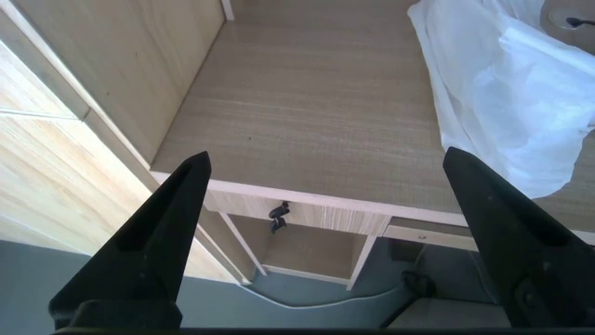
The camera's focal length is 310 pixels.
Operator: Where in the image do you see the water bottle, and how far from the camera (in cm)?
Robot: Water bottle not visible.
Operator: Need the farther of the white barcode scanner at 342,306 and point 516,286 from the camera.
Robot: White barcode scanner not found.
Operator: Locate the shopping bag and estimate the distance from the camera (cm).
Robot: 511,93, 27.1 centimeters
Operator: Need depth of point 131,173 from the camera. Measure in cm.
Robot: Around 37.4 centimeters.
